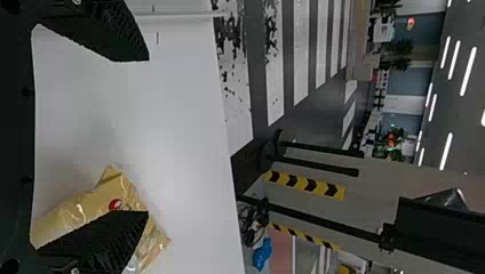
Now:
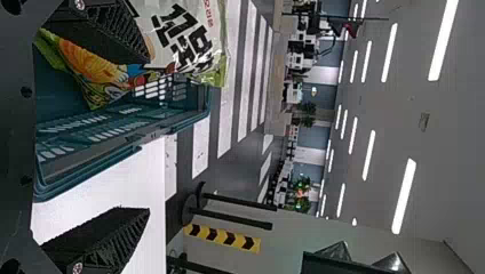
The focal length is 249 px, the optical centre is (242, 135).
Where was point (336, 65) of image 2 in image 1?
out of view
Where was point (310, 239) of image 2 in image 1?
[405, 186]
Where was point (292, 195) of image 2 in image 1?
[381, 148]
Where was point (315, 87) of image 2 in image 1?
[412, 18]
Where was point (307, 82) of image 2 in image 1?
[400, 15]
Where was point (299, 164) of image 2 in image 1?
[389, 115]
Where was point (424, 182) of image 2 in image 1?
out of view
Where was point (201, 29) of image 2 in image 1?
out of view
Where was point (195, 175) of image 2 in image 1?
[271, 122]
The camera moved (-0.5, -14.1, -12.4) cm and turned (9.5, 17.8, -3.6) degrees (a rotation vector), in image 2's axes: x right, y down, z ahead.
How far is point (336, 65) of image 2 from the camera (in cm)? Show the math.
Same point in image 1: out of view, so can't triangulate
Estimated depth ~ 1323.2 cm
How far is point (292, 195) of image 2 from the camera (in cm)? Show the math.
Same point in image 1: (381, 148)
Lens distortion: small
Without the rotation = (381, 148) rotated by (-9.5, -17.8, 3.6) degrees = (292, 192)
Shift in y = 192 - 195 = -3 px, too small to triangulate
Estimated depth ~ 1052.1 cm
